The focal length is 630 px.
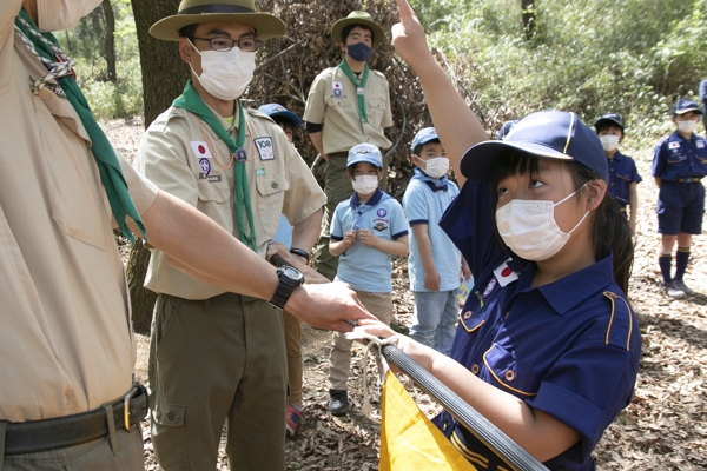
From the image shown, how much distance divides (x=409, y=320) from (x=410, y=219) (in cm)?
197

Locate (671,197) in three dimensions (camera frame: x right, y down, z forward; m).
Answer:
(3.89, -0.47, 7.75)

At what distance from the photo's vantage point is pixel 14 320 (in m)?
1.49

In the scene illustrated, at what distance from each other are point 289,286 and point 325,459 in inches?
90.6

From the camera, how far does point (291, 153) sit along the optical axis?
3.44 metres

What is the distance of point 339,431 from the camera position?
466cm

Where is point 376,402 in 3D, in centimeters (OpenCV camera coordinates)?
(18, 133, 505)

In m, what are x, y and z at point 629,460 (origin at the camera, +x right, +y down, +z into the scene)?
(1.95, 1.59, 4.46)

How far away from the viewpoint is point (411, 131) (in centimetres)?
951

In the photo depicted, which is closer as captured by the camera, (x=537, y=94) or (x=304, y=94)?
(x=304, y=94)

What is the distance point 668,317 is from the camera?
7117mm

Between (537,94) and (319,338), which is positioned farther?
(537,94)

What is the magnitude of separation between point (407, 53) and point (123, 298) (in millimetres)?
1415

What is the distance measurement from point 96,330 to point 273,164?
1767 millimetres

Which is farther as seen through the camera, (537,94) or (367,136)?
(537,94)

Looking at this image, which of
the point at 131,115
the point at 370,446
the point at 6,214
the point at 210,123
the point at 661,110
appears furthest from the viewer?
the point at 131,115

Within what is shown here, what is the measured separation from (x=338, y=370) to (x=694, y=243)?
7.04 m

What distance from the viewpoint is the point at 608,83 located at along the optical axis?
1555cm

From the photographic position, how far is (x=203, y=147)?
3031 millimetres

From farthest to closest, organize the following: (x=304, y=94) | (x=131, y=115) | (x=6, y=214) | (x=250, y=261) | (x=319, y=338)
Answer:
(x=131, y=115) > (x=304, y=94) > (x=319, y=338) > (x=250, y=261) > (x=6, y=214)

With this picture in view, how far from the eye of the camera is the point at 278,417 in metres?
3.18

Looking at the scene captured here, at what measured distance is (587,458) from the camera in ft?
6.02

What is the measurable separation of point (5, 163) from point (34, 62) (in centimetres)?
31
